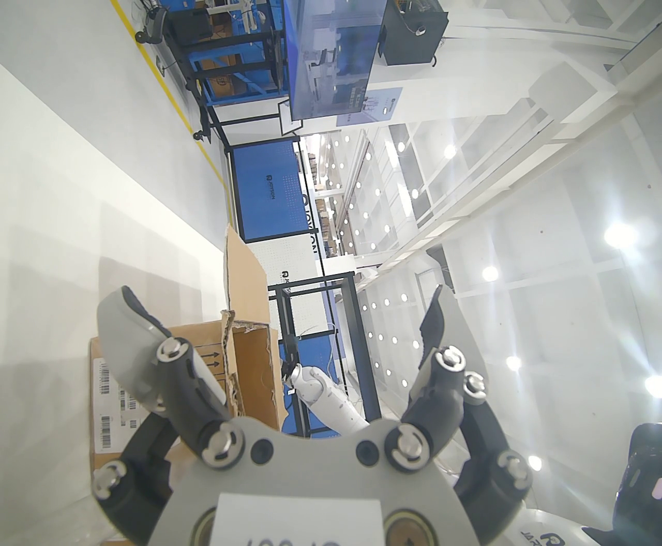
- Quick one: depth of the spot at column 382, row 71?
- About 122.8 in.
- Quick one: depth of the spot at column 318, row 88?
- About 95.0 in.
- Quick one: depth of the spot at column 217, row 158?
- About 128.0 in.
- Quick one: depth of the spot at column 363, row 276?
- About 242.4 in.
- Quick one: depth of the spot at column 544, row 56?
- About 121.1 in.
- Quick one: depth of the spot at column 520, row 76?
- About 129.0 in.
